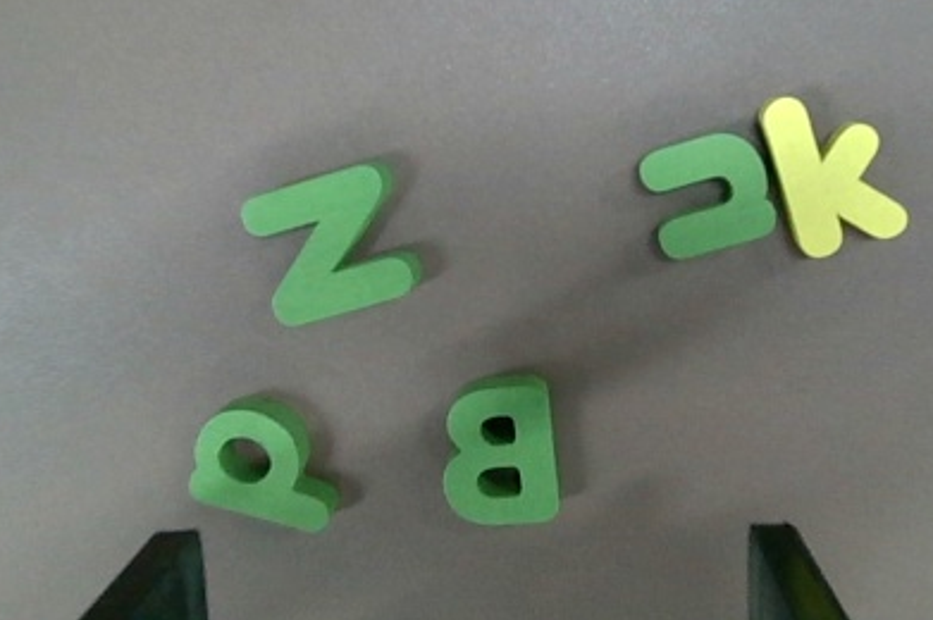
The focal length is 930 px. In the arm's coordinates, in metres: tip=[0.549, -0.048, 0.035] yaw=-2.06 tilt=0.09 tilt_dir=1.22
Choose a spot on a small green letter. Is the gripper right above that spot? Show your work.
Small green letter: pixel (499, 475)
Going straight down, the gripper lands at: (502, 462)
Error right in the picture ~ -0.002 m
Error up in the picture ~ -0.005 m
Picture right, in the arm's axes = (cos(yaw), sin(yaw)) = (cos(-2.06), sin(-2.06)) = (-0.470, -0.883)
Picture up, in the arm's axes = (-sin(yaw), cos(yaw)) = (0.883, -0.470)
Move = error right * picture right + error up * picture up = -0.002 * (-0.470, -0.883) + (-0.005) * (0.883, -0.470) = (-0.003, 0.004) m
Goal = tip + move = (0.549, -0.048) + (-0.003, 0.004) = (0.546, -0.044) m
Distance to move = sqrt((-0.003)**2 + 0.004**2) = 0.005 m
Lined up (within 0.02 m)? 0.005 < 0.02, so yes
